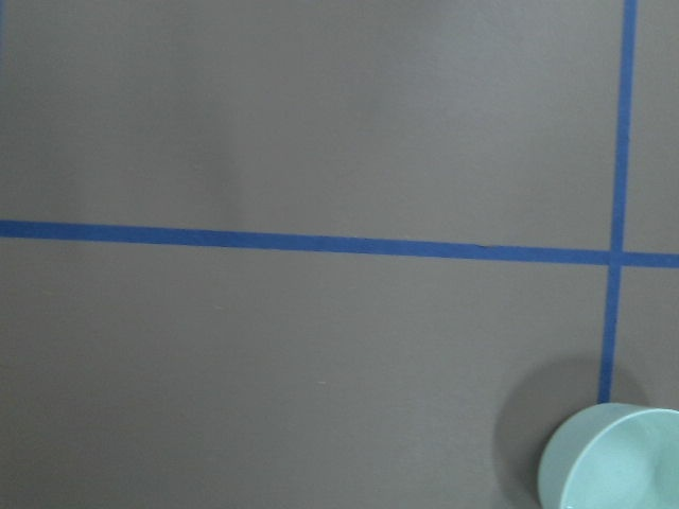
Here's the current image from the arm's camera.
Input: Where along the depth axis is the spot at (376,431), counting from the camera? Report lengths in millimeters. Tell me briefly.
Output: The distance between the lens and the spot at (376,431) is 319 mm.
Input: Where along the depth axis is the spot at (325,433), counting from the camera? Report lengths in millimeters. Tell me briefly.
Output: The distance between the lens and the spot at (325,433) is 314 mm.
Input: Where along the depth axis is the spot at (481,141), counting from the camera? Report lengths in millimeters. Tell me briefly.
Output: The distance between the lens and the spot at (481,141) is 320 mm.
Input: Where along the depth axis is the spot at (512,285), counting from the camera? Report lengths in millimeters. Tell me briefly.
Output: The distance between the lens and the spot at (512,285) is 327 mm.
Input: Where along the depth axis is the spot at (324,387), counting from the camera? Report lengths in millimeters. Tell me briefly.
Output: The distance between the lens and the spot at (324,387) is 313 mm.
